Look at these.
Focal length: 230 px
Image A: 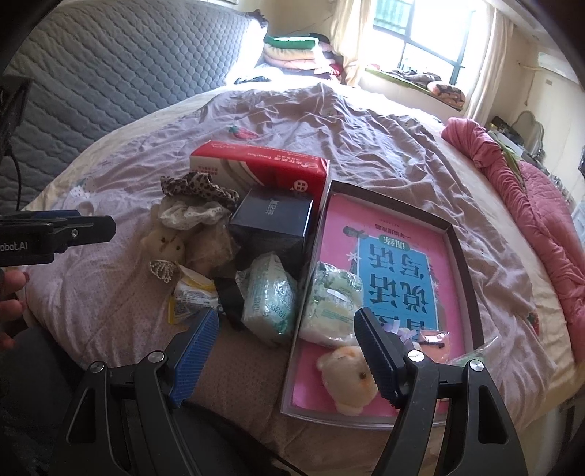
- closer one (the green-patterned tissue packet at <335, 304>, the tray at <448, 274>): The green-patterned tissue packet.
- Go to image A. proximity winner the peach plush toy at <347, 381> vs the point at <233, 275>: The peach plush toy at <347, 381>.
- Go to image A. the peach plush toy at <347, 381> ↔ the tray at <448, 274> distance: 23.7 centimetres.
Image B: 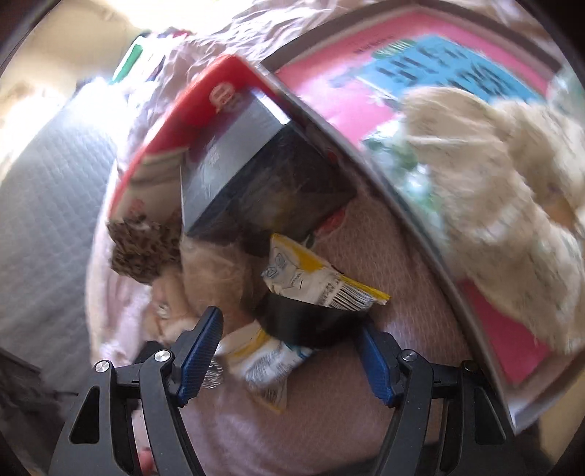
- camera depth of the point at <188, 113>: 11.8 centimetres.
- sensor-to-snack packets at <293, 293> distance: 10.2 centimetres.
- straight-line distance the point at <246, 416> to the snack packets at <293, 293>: 10.0 centimetres.
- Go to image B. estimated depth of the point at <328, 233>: 13.3 centimetres.
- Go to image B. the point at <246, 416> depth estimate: 12.3 centimetres.
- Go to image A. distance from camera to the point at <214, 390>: 16.6 centimetres.
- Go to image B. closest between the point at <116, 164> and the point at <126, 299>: The point at <126, 299>.
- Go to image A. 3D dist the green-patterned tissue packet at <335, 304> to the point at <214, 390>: 13.4 centimetres.
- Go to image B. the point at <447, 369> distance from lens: 6.4 centimetres.
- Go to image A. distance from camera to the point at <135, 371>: 6.1 centimetres.
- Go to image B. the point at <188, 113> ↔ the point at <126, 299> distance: 26.8 centimetres.
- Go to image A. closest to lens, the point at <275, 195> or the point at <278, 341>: The point at <278, 341>.
